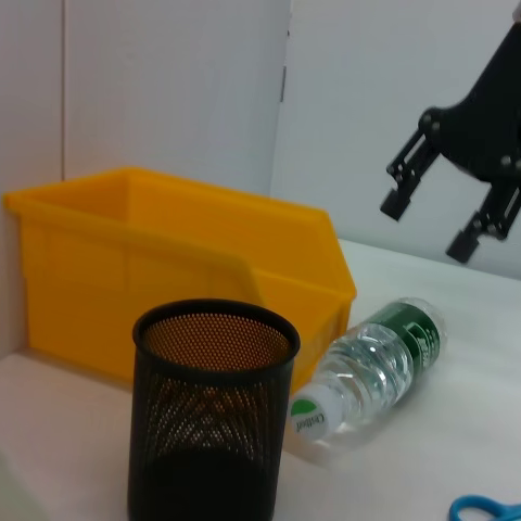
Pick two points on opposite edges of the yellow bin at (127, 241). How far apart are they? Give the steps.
Real size ~ 24.1 cm
Opposite edges: (23, 269), (352, 284)
Size in the image = sqrt((352 - 23)**2 + (284 - 269)**2) = 329 px
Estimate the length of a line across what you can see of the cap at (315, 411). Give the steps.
Real size ~ 3.4 cm
Opposite edges: (315, 383), (315, 440)
Size in the image = 440 - 383 = 57 px
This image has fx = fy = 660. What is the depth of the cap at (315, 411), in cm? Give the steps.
Distance = focal length * real size / size in the image = 660 * 3.4 / 57 = 39.4 cm
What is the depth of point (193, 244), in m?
0.406
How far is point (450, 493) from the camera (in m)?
0.402
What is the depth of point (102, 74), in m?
0.510
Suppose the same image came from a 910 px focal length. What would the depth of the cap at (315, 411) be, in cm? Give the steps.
Distance = focal length * real size / size in the image = 910 * 3.4 / 57 = 54.3 cm
